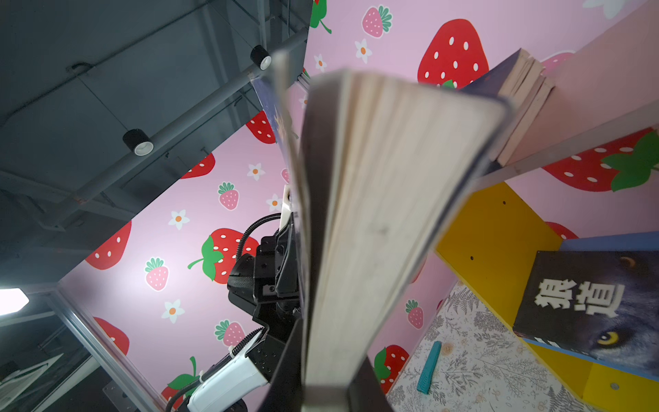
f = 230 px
distance from camera to the point at 600,393: 13.9 inches
farther from camera (the point at 471,306 vs the point at 104,185): the point at 104,185
the point at 589,168 distance from viewpoint: 18.8 inches
dist the point at 600,393 to the point at 471,306: 13.4 inches
